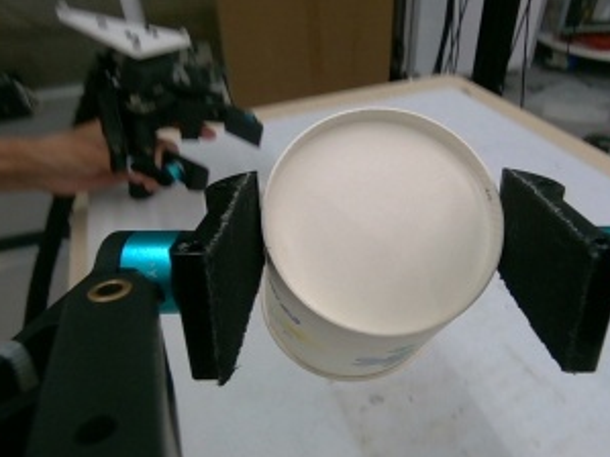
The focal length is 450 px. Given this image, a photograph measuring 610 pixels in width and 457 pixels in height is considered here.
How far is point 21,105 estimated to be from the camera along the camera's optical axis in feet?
7.359

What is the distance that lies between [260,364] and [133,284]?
9.09 inches

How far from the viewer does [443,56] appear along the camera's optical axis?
4.338 ft

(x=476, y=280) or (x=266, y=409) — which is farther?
(x=266, y=409)

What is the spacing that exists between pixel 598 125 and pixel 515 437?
2.243m

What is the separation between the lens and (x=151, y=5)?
7.280ft

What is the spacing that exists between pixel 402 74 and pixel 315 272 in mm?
2220

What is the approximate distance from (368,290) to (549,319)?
36mm

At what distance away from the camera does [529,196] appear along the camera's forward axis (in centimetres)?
9.0

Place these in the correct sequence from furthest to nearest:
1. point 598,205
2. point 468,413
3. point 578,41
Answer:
1. point 578,41
2. point 598,205
3. point 468,413

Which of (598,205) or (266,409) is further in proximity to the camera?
(598,205)

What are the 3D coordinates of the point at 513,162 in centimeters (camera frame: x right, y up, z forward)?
(22.9, 7.3, 46.8)

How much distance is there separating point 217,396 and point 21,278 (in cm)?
114.7

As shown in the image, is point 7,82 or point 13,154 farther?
point 7,82

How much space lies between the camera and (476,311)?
310mm

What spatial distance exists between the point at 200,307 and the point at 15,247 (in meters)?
1.431

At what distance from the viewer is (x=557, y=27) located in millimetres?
2607

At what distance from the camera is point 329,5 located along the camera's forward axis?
1.774 metres

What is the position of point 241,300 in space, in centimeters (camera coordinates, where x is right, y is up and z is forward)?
(-1.3, -1.5, 9.2)

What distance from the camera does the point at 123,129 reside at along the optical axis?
360 millimetres

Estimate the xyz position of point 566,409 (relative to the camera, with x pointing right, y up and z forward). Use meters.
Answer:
(0.153, -0.106, 0.246)

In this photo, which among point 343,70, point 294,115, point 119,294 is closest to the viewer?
point 119,294

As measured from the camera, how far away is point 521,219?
93 millimetres
